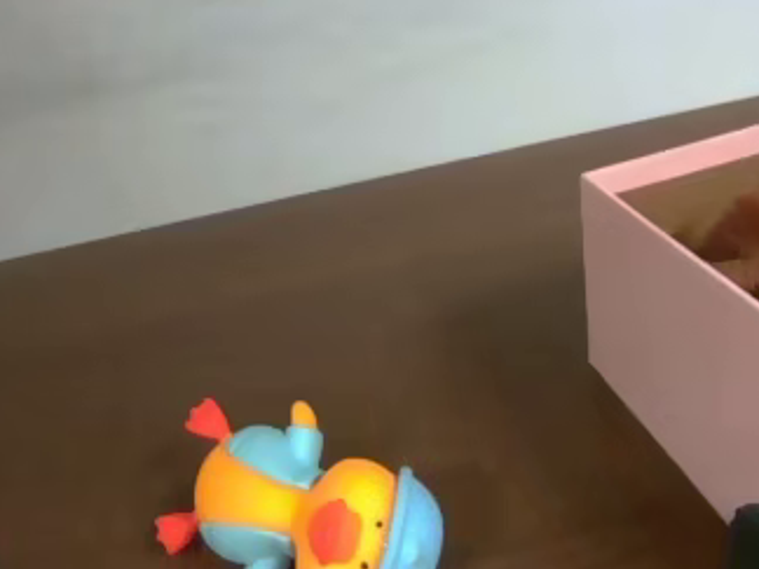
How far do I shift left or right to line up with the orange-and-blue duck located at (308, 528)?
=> 0.022 metres to the left
